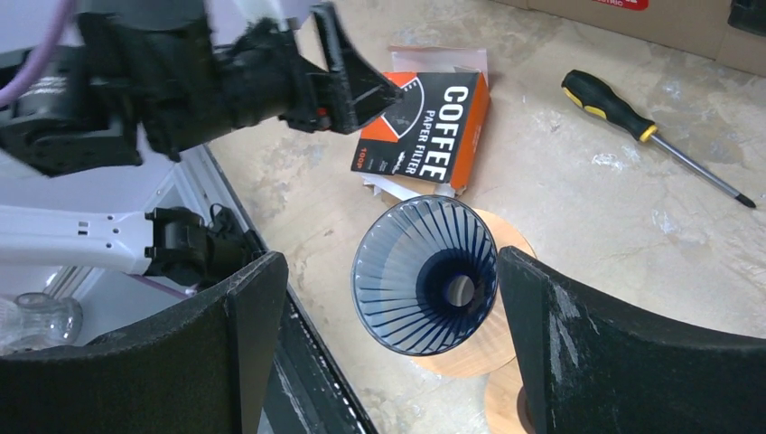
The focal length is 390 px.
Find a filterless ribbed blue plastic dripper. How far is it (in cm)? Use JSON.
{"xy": [424, 270], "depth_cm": 29.1}
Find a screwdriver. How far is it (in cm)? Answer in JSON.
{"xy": [589, 92], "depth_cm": 38.4}
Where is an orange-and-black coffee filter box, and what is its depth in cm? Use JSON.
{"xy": [418, 142], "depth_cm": 43.6}
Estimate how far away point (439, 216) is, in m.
0.254
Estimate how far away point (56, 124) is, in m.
0.243
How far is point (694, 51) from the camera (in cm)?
36.2
